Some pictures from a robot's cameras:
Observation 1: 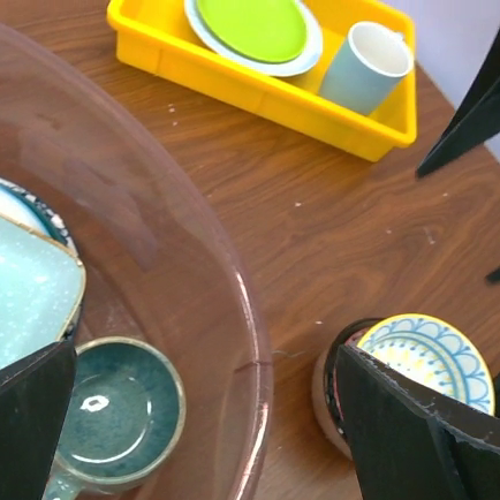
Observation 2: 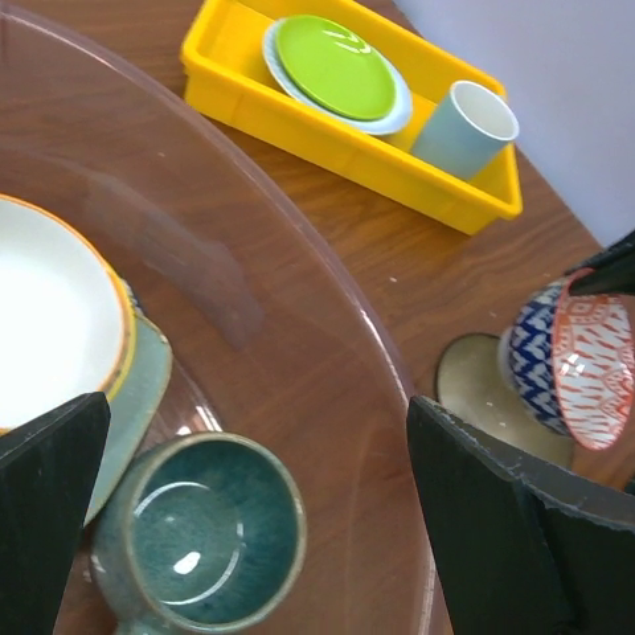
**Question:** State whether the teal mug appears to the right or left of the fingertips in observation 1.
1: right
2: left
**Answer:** 2

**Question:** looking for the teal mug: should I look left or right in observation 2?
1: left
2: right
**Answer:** 1

